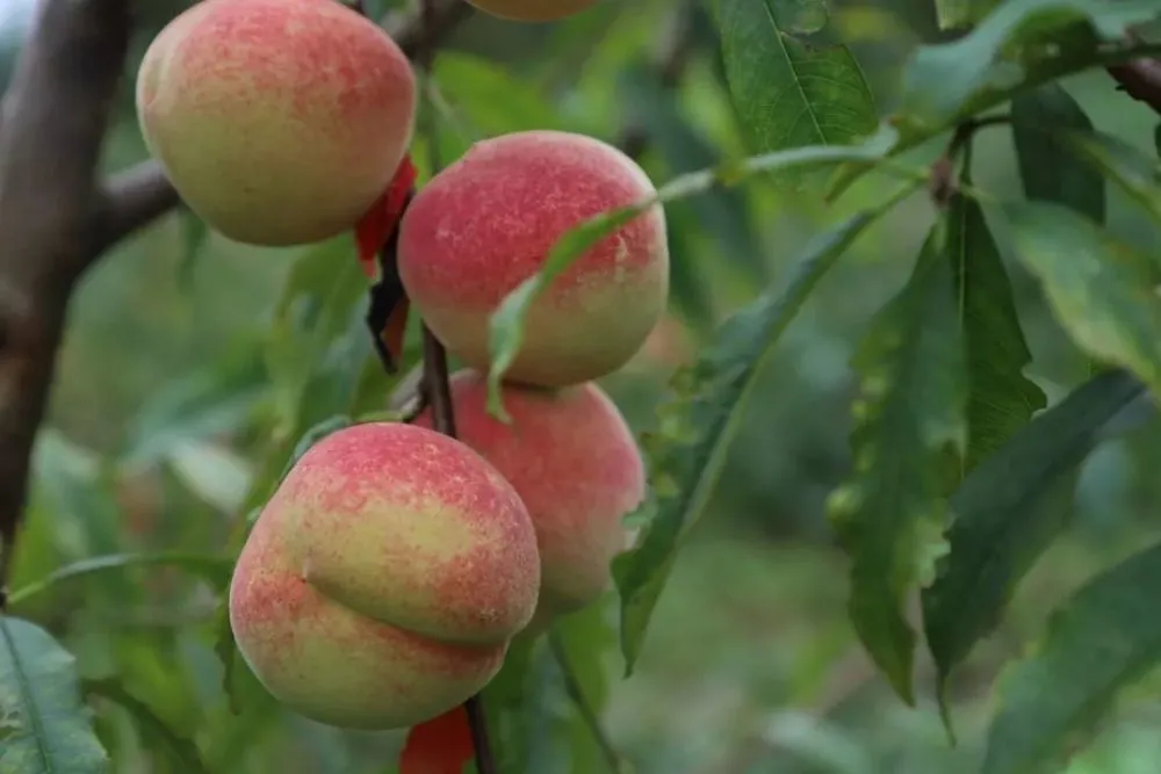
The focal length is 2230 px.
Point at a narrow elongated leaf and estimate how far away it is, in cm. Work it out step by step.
Position in the image: (714, 424)
Edge pixels: (627, 671), (909, 187)
Size in the image = √((909 − 627)² + (671 − 187)²) = 560 px
Real size ≈ 12.5 cm
Depth = focal length × real size / size in the image = 2230 × 12.5 / 560 = 49.8 cm
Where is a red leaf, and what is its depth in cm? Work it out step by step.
Position in the image: (383, 216)
Edge pixels: (360, 263), (410, 157)
Size in the image = √((410 − 360)² + (263 − 157)²) = 117 px
Real size ≈ 2.8 cm
Depth = focal length × real size / size in the image = 2230 × 2.8 / 117 = 53.4 cm
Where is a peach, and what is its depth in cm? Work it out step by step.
Position in the image: (384, 578)
Edge pixels: (273, 694), (491, 467)
Size in the image = √((491 − 273)² + (694 − 467)²) = 315 px
Real size ≈ 6.5 cm
Depth = focal length × real size / size in the image = 2230 × 6.5 / 315 = 46.0 cm
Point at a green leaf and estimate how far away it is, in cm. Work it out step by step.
Position in the image: (901, 454)
Edge pixels: (891, 684), (936, 224)
Size in the image = √((936 − 891)² + (684 − 224)²) = 462 px
Real size ≈ 10.1 cm
Depth = focal length × real size / size in the image = 2230 × 10.1 / 462 = 48.8 cm
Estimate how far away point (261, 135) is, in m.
0.488
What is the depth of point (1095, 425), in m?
0.498
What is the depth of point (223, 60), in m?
0.487
